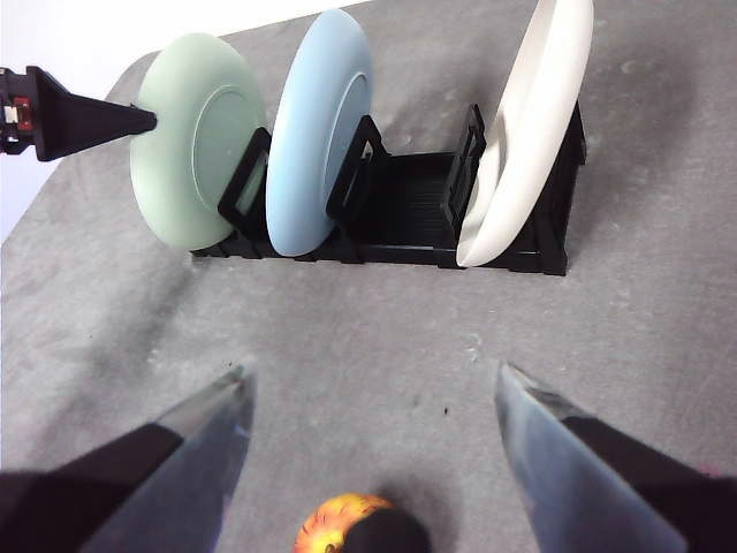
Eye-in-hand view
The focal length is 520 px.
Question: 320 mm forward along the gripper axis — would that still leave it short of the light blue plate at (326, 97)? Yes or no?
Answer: no

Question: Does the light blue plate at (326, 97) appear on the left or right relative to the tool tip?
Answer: The answer is left.

